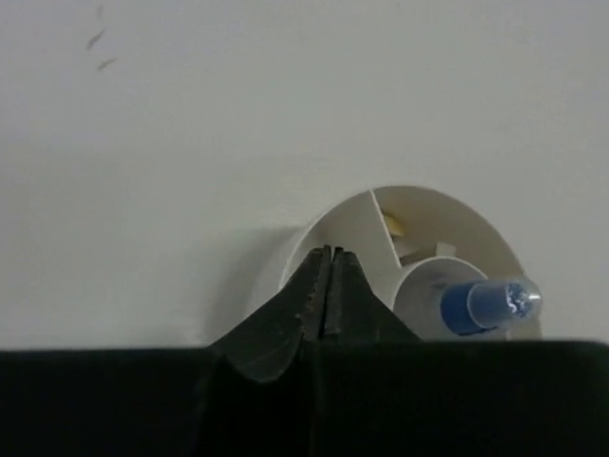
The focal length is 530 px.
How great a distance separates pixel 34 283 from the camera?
288mm

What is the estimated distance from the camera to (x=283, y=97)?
1.195ft

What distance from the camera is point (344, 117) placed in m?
0.376

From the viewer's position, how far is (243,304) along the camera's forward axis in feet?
1.047

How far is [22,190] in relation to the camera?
29.7cm

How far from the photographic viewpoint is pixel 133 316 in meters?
0.299

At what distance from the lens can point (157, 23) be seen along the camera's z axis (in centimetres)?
34.8

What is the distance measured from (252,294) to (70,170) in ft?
0.409

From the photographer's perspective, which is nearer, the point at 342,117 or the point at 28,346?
the point at 28,346

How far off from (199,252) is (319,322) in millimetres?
234

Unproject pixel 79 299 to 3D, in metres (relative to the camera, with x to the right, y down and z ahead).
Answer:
(-0.118, 0.037, 0.293)

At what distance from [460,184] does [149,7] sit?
25.3 cm

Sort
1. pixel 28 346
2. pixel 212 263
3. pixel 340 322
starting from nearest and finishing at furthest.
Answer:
pixel 340 322 < pixel 28 346 < pixel 212 263

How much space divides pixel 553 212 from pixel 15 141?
0.385 meters

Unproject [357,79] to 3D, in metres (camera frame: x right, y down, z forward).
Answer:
(0.040, -0.112, 0.388)

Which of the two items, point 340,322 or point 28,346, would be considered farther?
point 28,346

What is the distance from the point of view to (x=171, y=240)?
0.316 metres

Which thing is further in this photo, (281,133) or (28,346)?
(281,133)

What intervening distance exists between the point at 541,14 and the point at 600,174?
0.551 feet

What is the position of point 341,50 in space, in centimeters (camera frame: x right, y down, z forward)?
(2.8, -13.5, 39.1)

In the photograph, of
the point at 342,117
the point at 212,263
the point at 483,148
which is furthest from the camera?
the point at 483,148

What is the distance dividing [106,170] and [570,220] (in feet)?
1.166

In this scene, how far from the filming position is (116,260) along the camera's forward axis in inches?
11.94
